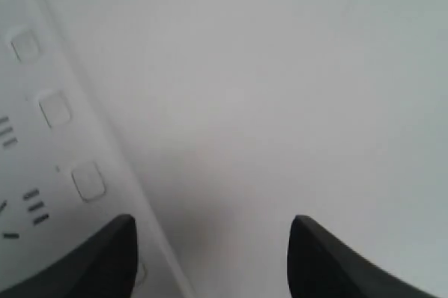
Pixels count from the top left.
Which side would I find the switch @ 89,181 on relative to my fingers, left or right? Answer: From what I can see, left.
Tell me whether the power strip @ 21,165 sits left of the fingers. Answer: yes
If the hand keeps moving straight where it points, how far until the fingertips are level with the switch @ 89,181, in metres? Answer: Around 0.050 metres to go.
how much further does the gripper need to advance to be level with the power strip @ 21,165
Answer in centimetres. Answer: About 5.5 centimetres, forward only.
